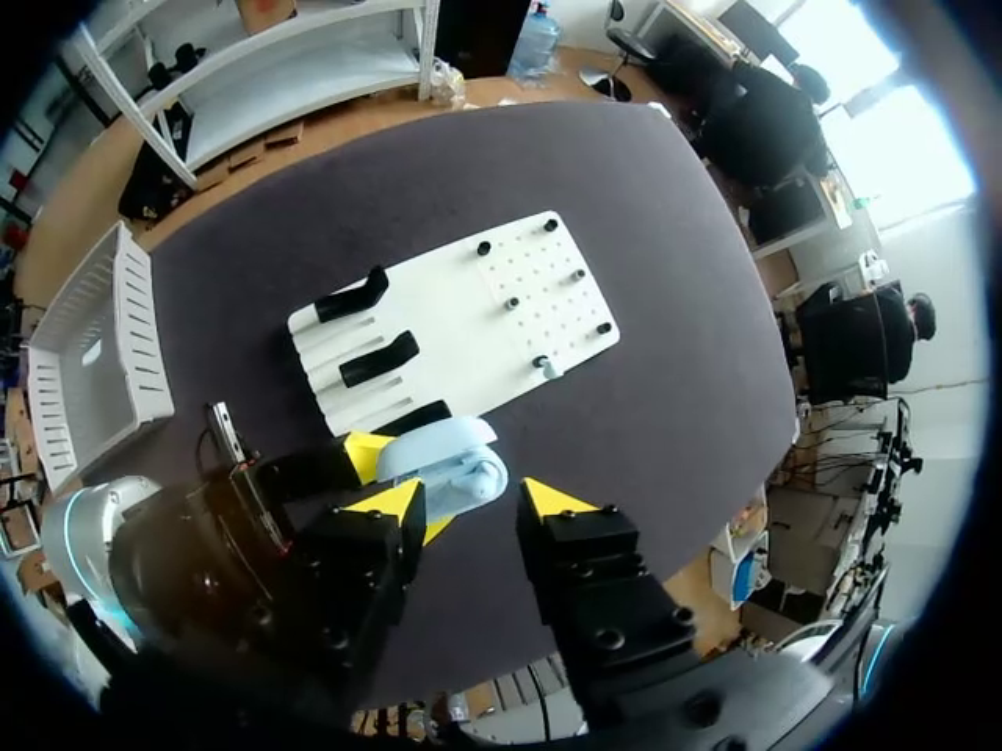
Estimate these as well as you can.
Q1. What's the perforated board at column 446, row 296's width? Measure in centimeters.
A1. around 15.8 centimeters

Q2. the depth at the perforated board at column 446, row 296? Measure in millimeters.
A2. around 300 millimeters

